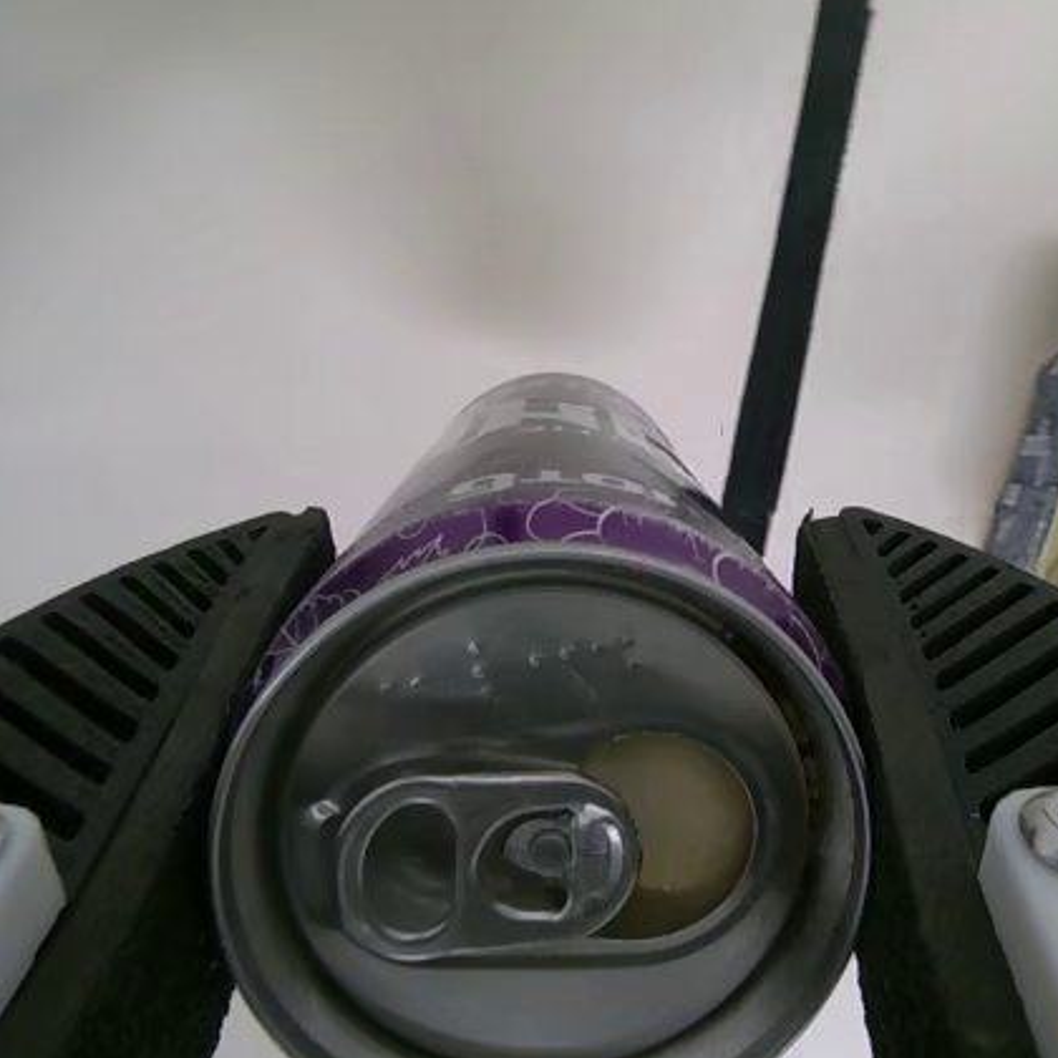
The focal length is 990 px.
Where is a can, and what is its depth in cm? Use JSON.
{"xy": [537, 822], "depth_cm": 7.9}
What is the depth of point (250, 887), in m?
0.080
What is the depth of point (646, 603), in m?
0.084
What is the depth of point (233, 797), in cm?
7.9
